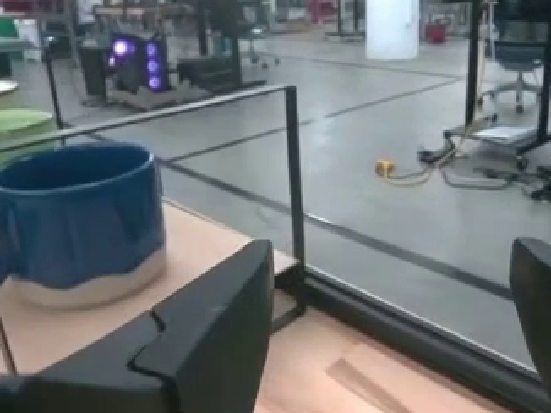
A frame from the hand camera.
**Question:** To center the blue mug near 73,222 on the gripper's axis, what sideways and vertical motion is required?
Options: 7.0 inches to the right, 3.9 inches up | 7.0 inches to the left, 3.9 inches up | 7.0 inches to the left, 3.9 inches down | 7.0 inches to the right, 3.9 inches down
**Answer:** 7.0 inches to the left, 3.9 inches down

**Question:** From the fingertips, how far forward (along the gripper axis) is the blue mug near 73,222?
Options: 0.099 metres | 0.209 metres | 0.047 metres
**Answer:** 0.209 metres

